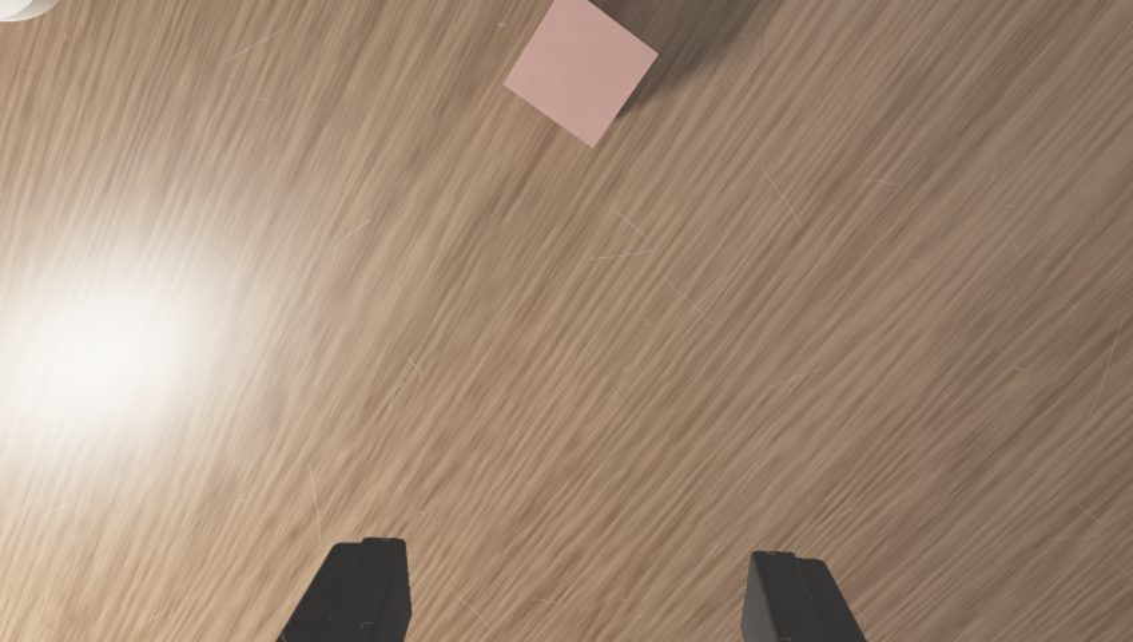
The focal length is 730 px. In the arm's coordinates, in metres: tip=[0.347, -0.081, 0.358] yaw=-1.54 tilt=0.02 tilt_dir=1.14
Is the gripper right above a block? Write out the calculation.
Block: at (580, 68)
Spot straight below the gripper: (596, 188)
Error right in the picture ≈ -0.008 m
Error up in the picture ≈ 0.059 m
Picture right, in the arm's axes = (cos(yaw), sin(yaw)) = (cos(-1.54), sin(-1.54)) = (0.031, -1.000)
Picture up, in the arm's axes = (-sin(yaw), cos(yaw)) = (1.000, 0.031)
Move = error right * picture right + error up * picture up = -0.008 * (0.031, -1.000) + 0.059 * (1.000, 0.031) = (0.059, 0.010) m
New position = tip + move = (0.347, -0.081) + (0.059, 0.010) = (0.406, -0.071) m
Length of the move = sqrt(0.059^2 + 0.010^2) = 0.060 m
Lined up (within 0.02 m)? 0.060 >= 0.02, so no
